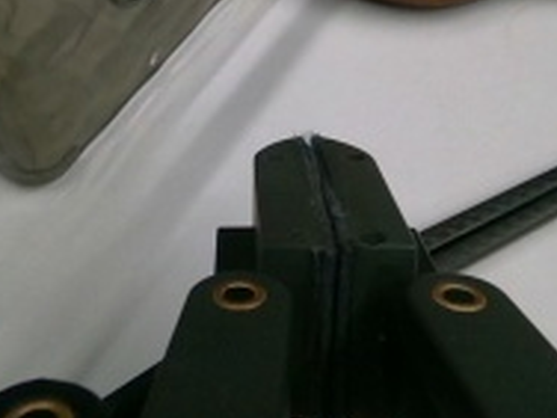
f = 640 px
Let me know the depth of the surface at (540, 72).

18.2 cm

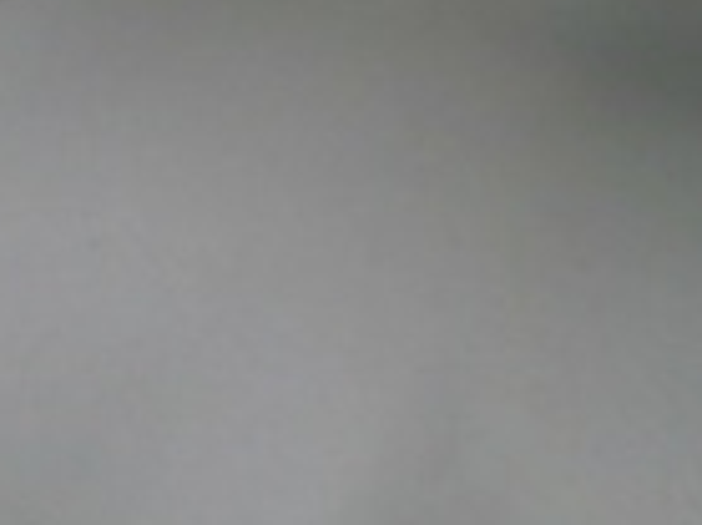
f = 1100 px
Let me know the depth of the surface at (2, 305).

18.0 cm

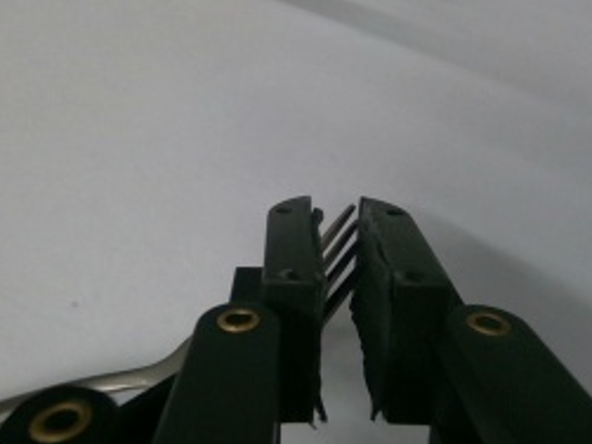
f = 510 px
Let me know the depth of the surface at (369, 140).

14.0 cm

